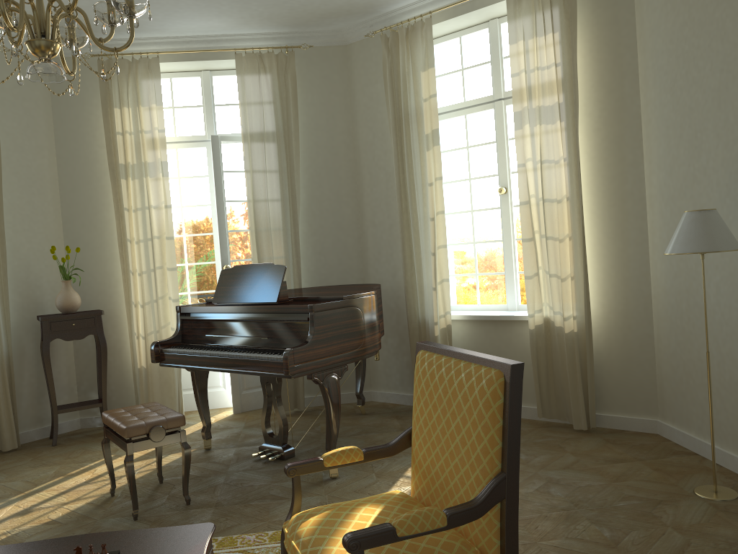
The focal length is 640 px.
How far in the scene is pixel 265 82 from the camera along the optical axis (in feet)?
19.7

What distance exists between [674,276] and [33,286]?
531 centimetres

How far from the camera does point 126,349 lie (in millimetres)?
6098

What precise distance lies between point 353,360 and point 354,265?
2.07 metres

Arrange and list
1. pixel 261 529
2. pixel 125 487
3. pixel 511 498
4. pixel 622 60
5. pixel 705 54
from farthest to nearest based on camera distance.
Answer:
pixel 622 60, pixel 125 487, pixel 705 54, pixel 261 529, pixel 511 498

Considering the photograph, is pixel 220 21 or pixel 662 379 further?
pixel 220 21

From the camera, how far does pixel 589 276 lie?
487cm

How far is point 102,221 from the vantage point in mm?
6045

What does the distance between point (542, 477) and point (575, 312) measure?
1.34 m

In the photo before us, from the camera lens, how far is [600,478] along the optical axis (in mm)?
3842

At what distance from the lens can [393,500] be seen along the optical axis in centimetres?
225

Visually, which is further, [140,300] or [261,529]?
[140,300]

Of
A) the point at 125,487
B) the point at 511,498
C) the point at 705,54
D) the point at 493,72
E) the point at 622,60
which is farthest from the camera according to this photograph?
the point at 493,72

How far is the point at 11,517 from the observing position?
3.91 metres

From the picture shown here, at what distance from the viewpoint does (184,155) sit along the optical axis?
21.0 feet

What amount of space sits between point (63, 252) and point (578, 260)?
4608mm

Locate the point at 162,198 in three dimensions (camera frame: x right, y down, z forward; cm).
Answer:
(-194, -74, 599)

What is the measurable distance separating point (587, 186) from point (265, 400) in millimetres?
2901

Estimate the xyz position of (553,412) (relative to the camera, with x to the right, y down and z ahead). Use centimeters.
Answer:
(146, 107, 506)

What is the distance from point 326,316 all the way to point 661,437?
2.54m

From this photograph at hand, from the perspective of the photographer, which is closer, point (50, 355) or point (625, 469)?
point (625, 469)

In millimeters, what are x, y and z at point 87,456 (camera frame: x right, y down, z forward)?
(-2255, 1435, 5121)

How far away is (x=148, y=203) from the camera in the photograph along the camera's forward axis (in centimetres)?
591
